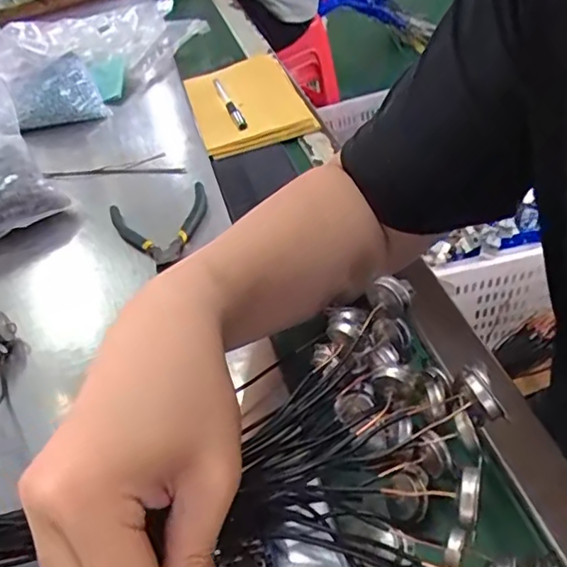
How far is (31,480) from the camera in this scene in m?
0.20

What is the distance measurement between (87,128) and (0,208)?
22.8 cm

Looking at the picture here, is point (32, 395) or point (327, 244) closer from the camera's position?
point (327, 244)

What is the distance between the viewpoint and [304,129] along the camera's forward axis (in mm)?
641

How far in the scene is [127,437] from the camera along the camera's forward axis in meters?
0.20

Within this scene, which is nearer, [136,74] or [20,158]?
[20,158]

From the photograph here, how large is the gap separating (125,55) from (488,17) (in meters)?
0.64

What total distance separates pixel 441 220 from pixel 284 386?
0.15 metres

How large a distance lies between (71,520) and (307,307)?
0.19m

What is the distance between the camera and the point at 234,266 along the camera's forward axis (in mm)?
303

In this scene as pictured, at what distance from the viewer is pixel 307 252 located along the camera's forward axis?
360mm

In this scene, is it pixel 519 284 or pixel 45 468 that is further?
pixel 519 284

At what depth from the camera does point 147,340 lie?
0.766 ft

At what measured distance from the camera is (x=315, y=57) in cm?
172.0

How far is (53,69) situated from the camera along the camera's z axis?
0.68m

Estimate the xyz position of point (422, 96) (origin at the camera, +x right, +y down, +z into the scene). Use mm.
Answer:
(84, -114, 343)

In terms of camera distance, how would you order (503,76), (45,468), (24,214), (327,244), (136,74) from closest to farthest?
1. (45,468)
2. (503,76)
3. (327,244)
4. (24,214)
5. (136,74)

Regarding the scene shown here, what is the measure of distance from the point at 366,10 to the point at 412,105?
8.377 feet

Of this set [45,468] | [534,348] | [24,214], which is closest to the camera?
[45,468]

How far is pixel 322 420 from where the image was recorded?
0.32m

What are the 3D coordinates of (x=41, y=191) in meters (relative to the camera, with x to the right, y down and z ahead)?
(-0.230, -0.087, 0.536)

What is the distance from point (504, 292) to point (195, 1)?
2.739ft

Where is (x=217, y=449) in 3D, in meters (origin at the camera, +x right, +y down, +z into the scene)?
(-0.026, 0.065, 0.220)
